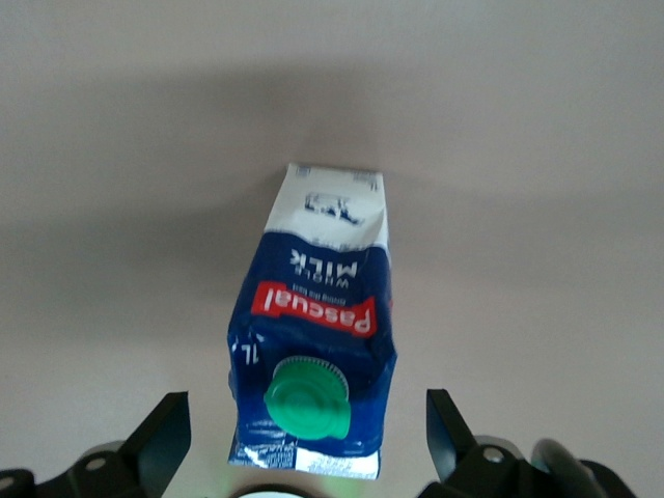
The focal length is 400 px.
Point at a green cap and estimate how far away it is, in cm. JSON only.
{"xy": [307, 404], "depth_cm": 15.4}
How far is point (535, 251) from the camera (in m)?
0.35
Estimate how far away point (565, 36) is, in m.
0.27
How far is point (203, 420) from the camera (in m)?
0.47
